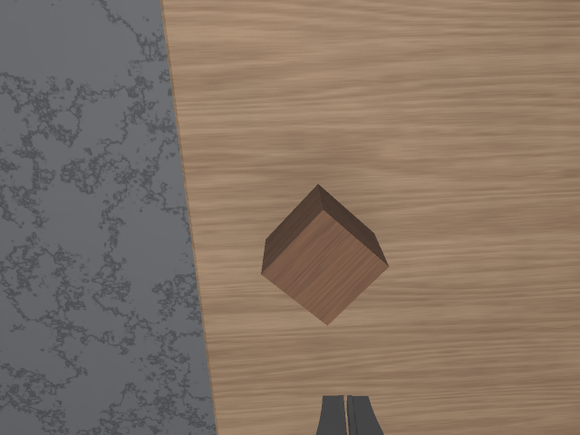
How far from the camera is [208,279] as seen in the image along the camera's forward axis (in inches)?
11.90

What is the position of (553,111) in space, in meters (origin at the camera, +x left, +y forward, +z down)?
(-0.154, 0.265, -0.062)

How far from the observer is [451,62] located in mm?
256

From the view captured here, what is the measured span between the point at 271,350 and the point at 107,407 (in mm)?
1221

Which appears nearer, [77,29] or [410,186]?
[410,186]

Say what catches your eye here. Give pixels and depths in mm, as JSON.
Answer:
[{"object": "cube", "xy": [323, 256], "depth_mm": 244}]

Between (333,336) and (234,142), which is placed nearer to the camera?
(234,142)

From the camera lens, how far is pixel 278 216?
0.287 metres

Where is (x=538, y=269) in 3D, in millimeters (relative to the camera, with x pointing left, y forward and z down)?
(-164, 299, 34)

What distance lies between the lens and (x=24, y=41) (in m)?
1.022

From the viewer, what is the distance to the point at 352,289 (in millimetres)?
250

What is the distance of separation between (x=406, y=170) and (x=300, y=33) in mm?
99

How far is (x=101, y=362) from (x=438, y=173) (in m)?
1.251

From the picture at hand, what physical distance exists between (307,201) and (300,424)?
0.575 feet

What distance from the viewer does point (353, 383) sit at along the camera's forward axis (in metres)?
0.330

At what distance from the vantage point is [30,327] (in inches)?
49.52

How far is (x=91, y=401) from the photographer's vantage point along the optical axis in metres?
1.339

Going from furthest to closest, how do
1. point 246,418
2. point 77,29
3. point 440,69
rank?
1. point 77,29
2. point 246,418
3. point 440,69
